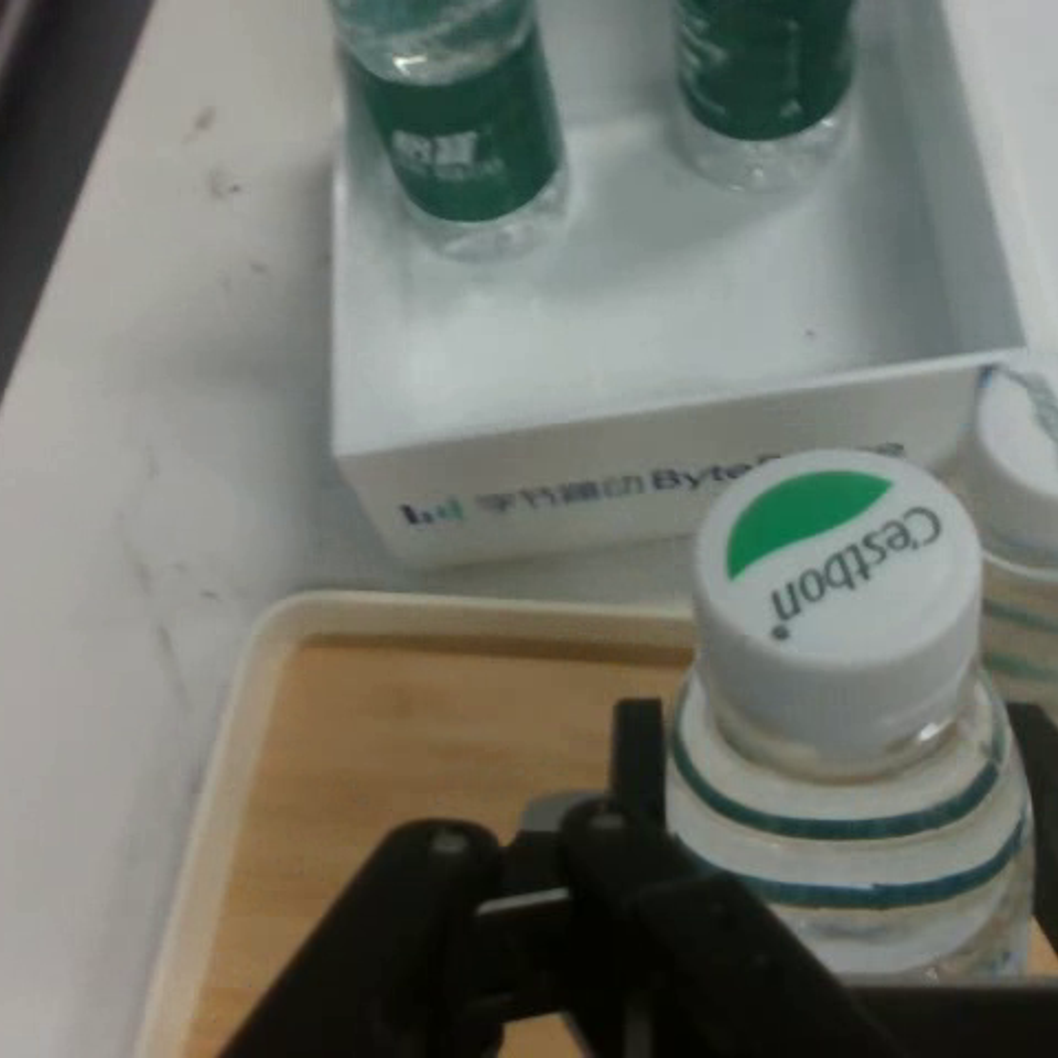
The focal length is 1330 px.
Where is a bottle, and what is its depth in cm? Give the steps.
Pixel: (450, 76)
Endpoints: (383, 136), (553, 99)
Apparent size = √((553 - 383)² + (136 - 99)²) = 174 px
True size ≈ 5.6 cm
Depth = focal length · true size / apparent size = 1330 · 5.6 / 174 = 42.8 cm
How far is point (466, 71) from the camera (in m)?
0.399
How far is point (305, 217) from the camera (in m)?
0.513
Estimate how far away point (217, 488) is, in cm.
46.5
